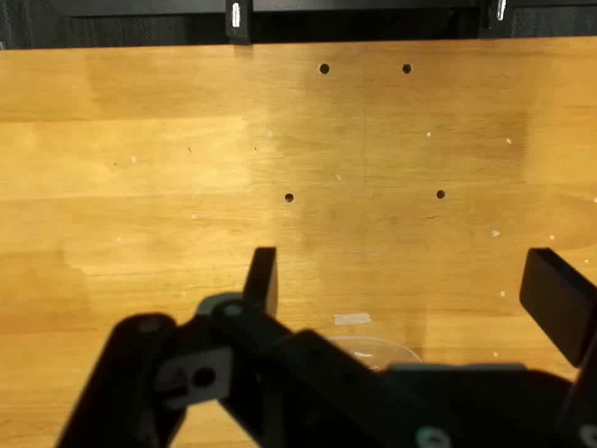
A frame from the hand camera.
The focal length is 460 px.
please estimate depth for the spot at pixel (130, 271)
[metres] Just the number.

0.514

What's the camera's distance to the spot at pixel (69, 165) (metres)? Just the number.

0.490

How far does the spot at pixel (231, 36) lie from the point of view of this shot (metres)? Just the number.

0.449

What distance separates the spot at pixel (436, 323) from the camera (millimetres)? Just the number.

510

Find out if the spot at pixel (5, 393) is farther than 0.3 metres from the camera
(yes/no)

yes

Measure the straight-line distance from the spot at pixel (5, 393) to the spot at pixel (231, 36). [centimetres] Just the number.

48.8

